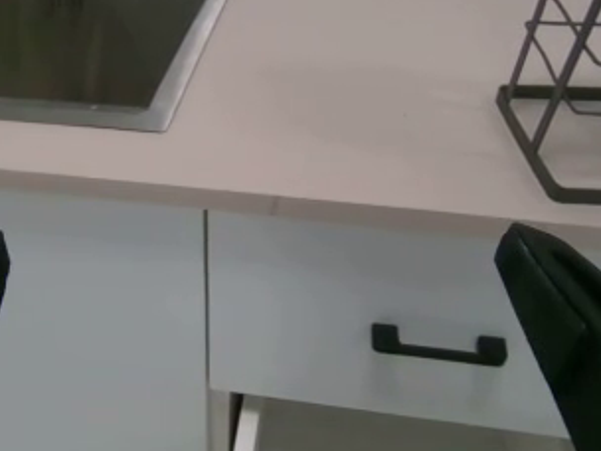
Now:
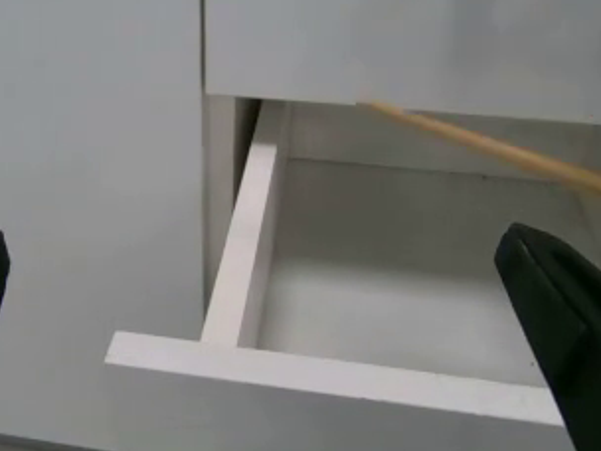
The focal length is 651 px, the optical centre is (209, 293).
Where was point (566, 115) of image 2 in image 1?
[450, 420]
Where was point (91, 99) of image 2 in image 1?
[130, 386]
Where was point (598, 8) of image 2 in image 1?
[464, 375]
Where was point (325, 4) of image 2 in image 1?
[289, 357]
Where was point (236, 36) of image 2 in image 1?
[230, 366]
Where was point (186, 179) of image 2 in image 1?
[195, 429]
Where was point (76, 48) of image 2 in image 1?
[120, 361]
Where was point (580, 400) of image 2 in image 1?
on the gripper
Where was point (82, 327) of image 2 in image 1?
out of view
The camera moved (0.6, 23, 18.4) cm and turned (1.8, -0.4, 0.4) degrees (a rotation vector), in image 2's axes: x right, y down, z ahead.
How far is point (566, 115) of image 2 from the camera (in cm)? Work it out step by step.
Same point in image 1: (450, 420)
Lens distortion: small
Without the rotation = (450, 420) rotated by (-1.8, 0.4, -0.4) degrees = (458, 440)
Parallax in y = 440 − 115 = 325 px
Pixels from centre = 440 − 293 = 147 px
Depth = (focal length × move down − pixels from centre × move ahead) / parallax = (651 × 23 − 147 × 18.4) / 325 = (14973 − 2704.8) / 325 = 12268.2 / 325 = 37.7 cm
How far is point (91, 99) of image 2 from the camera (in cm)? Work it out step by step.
Same point in image 1: (130, 386)
Lens distortion: small
Without the rotation = (130, 386) rotated by (-1.8, 0.4, -0.4) degrees = (135, 407)
Parallax in y = 407 − 99 = 308 px
Pixels from centre = 407 − 293 = 114 px
Depth = (focal length × move down − pixels from centre × move ahead) / parallax = (651 × 23 − 114 × 18.4) / 308 = (14973 − 2097.6) / 308 = 12875.4 / 308 = 41.8 cm
